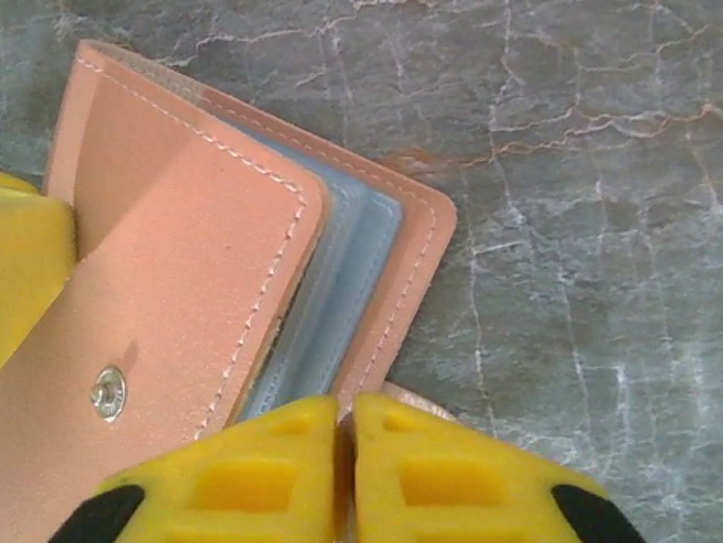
### how far do the fingers have to go forward to get to the metal snap
Round it.
Approx. 0.01 metres.

### Give the straight-line distance between the card holder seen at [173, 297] and the tool tip. Round it.
Looks like 0.04 metres.

### left or right of the jaws: the metal snap
Going by the photo, left.

